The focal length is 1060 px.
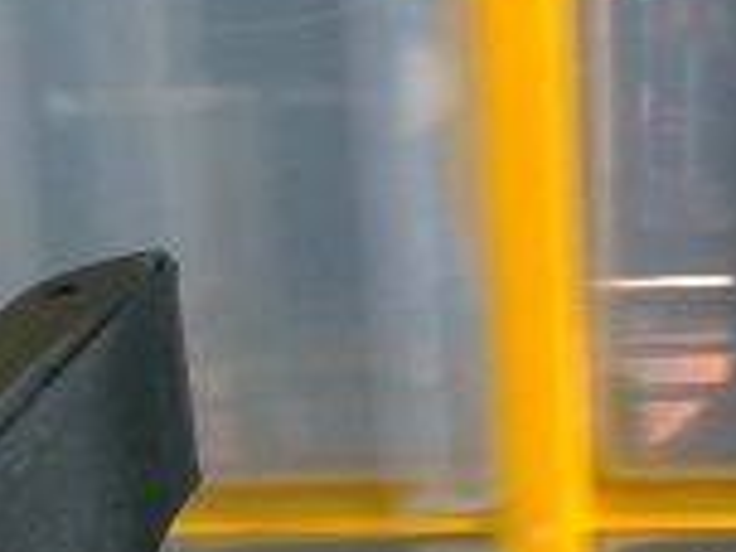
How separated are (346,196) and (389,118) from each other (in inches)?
0.49

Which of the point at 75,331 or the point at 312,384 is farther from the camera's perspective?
the point at 312,384

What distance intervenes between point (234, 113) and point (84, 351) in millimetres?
70

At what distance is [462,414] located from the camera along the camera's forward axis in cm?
14.8

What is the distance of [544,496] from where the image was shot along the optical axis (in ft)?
0.48

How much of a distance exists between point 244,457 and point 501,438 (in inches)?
1.52

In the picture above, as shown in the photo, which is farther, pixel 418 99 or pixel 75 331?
pixel 418 99

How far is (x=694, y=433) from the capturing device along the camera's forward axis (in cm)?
14.6

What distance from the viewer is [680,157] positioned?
0.14 metres

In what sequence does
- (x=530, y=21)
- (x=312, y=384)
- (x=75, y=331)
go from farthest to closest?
(x=312, y=384) → (x=530, y=21) → (x=75, y=331)

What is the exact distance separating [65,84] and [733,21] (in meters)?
0.09

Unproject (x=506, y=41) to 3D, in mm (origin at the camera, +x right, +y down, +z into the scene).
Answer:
(18, -30, 135)

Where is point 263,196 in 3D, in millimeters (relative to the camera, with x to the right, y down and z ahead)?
(-14, -11, 152)

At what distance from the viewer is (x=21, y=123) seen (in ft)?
0.52

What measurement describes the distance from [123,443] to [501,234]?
65mm

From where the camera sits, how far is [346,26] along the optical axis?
144 mm

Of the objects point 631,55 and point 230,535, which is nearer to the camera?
point 631,55

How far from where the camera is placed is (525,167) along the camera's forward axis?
137 mm

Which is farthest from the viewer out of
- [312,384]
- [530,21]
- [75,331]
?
[312,384]

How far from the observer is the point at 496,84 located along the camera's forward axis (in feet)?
0.45

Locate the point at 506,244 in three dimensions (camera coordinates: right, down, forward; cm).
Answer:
(1.9, -0.4, 14.0)

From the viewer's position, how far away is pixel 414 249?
0.477ft
